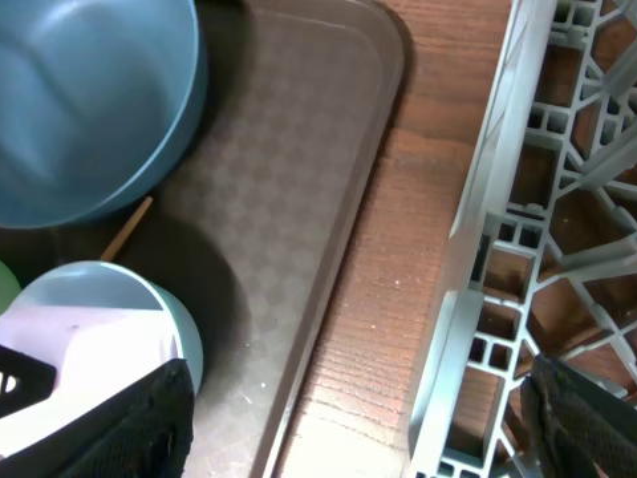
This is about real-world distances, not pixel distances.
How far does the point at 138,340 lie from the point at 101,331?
0.84 inches

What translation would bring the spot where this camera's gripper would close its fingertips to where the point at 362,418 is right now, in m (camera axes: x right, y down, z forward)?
(0.019, 0.069, 0.151)

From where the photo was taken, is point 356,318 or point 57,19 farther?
point 57,19

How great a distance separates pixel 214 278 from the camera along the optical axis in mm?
278

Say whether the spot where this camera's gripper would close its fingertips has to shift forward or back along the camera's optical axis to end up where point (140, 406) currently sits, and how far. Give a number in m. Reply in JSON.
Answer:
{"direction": "back", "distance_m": 0.019}

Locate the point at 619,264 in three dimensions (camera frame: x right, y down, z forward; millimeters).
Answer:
(119, 10, 161)

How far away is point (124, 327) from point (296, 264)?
0.10 meters

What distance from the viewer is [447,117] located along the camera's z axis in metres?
0.26

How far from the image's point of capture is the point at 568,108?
0.23 meters

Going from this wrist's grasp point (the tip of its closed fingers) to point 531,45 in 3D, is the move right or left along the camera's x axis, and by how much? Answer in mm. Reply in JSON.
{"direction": "right", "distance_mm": 74}

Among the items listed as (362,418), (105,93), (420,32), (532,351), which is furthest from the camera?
(105,93)

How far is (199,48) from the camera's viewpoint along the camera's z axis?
0.807 ft

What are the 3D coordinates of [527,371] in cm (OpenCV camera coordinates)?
(11.1, 7.0, 22.0)

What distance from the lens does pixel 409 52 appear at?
27.1 cm

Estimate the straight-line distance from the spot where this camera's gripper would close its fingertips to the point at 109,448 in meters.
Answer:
0.05

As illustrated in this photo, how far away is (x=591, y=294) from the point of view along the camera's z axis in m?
0.22

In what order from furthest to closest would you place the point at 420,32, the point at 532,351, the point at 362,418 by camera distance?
the point at 420,32 → the point at 362,418 → the point at 532,351

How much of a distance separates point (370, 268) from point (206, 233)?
10.9cm

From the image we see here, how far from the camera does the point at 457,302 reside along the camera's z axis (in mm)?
151

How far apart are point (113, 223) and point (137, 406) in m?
0.25

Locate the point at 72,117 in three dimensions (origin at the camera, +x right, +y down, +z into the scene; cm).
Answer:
(-17.5, -8.7, 32.0)

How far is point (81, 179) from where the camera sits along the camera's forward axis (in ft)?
1.02

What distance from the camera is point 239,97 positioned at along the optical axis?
0.29m

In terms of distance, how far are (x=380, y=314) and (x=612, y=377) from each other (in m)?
0.13

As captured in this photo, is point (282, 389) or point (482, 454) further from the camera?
point (282, 389)

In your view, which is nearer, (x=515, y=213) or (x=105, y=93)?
(x=515, y=213)

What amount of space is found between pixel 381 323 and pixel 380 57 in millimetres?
167
